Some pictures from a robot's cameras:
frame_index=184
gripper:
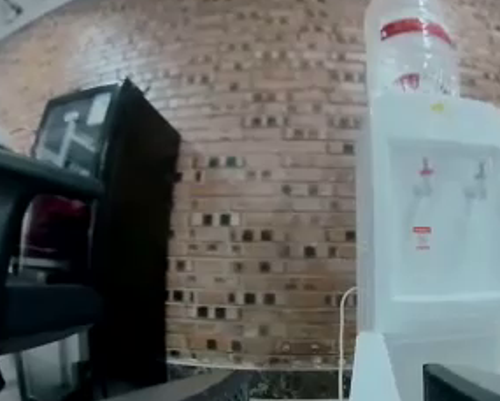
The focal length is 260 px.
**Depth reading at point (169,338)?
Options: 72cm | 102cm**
102cm

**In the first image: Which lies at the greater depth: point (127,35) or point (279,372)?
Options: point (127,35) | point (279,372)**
point (127,35)

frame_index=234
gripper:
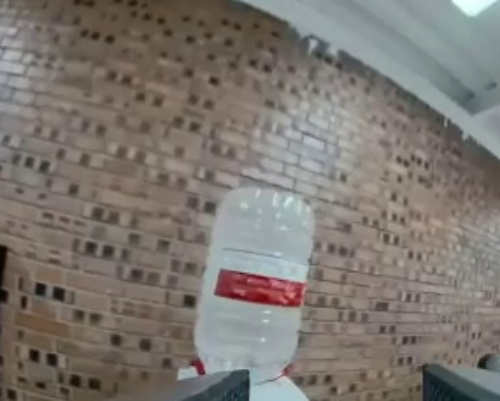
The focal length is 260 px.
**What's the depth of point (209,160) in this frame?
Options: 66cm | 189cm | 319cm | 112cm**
112cm

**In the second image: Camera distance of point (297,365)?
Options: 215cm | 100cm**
100cm

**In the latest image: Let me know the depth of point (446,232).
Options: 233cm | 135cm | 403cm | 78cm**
135cm

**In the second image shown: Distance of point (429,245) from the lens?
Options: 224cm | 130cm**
130cm

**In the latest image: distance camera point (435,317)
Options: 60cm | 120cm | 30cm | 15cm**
120cm

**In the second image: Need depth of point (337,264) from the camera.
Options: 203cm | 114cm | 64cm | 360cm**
114cm

